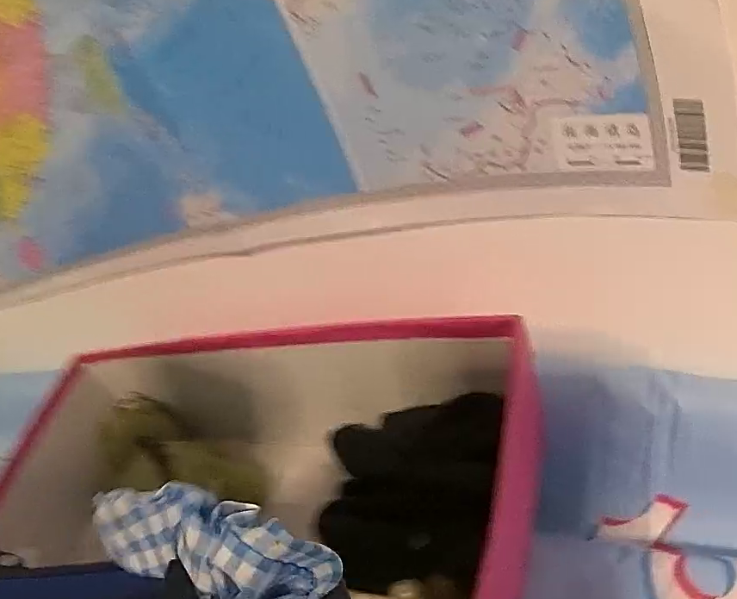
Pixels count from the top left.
Prompt: What's the as-the-crow-flies distance from the spot at pixel 117,339 to the spot at pixel 310,402, in m? Use a full sentence.
Response: In the real scene, the spot at pixel 117,339 and the spot at pixel 310,402 are separated by 0.19 m, point to point.

Prompt: What's the range from the camera to the spot at pixel 453,214, in m? Use a full sentence.
Response: Along the camera's viewing axis, the spot at pixel 453,214 is 0.23 m out.

Prompt: How far back from the lens is the spot at pixel 624,494, in m? Use a full sentence.
Response: The camera is separated from the spot at pixel 624,494 by 0.24 m.

